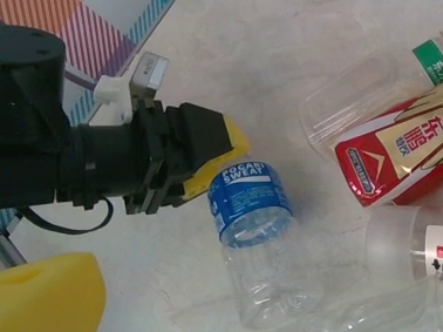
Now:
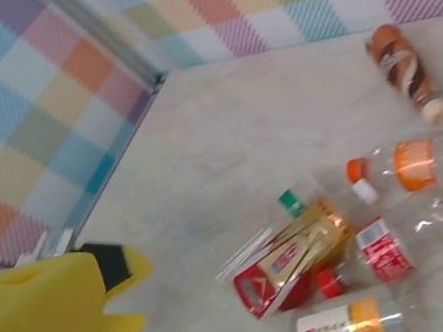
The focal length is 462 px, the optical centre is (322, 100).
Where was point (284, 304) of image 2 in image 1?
[403, 196]
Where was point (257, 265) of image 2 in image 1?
[373, 136]
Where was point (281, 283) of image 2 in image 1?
[407, 169]
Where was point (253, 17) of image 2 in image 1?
out of view
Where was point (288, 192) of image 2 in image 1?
[428, 46]
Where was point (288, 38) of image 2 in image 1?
out of view
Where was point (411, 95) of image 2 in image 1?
out of view
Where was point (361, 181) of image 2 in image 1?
out of view
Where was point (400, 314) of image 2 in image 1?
out of view
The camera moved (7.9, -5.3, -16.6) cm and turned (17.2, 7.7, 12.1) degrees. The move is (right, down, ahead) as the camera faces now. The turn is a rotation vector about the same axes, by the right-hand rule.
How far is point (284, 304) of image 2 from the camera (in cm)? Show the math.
Match in image 1: (403, 196)
Lens distortion: small
Without the rotation = (403, 196) rotated by (-17.2, -7.7, -12.1) degrees = (381, 336)
Disparity in x = 381 - 284 = 97 px
Pixels from centre = 381 - 322 = 59 px
Depth = (focal length × move right - pixels from centre × move ahead) / disparity = (462 × 7.9 - 59 × (-16.6)) / 97 = (3649.8 - (-979.4)) / 97 = 4629.2 / 97 = 47.7 cm
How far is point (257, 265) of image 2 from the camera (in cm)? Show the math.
Match in image 1: (373, 136)
Lens distortion: small
Without the rotation = (373, 136) rotated by (-17.2, -7.7, -12.1) degrees = (334, 276)
Disparity in x = 334 - 257 = 77 px
Pixels from centre = 334 - 322 = 12 px
Depth = (focal length × move right - pixels from centre × move ahead) / disparity = (462 × 7.9 - 12 × (-16.6)) / 77 = (3649.8 - (-199.2)) / 77 = 3849 / 77 = 50.0 cm
